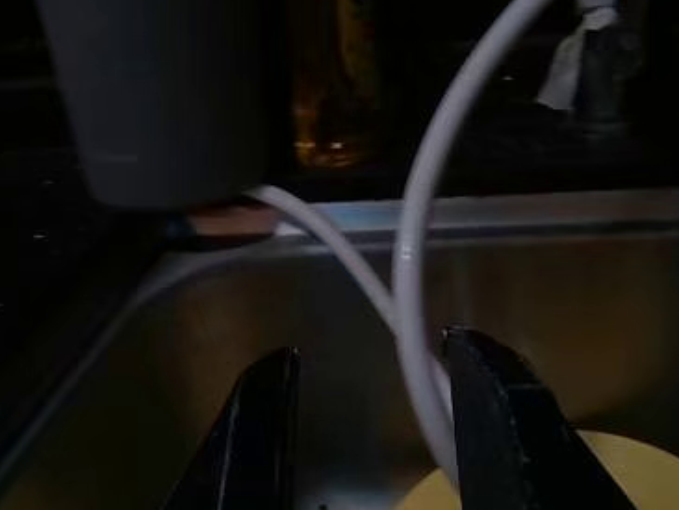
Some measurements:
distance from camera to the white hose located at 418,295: 28.2cm
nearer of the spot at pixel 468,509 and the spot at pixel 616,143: The spot at pixel 468,509
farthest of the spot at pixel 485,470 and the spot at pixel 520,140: The spot at pixel 520,140
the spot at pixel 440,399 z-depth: 28.0cm
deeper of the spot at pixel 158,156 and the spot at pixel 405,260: The spot at pixel 158,156
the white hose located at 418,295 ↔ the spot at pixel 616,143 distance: 18.1cm
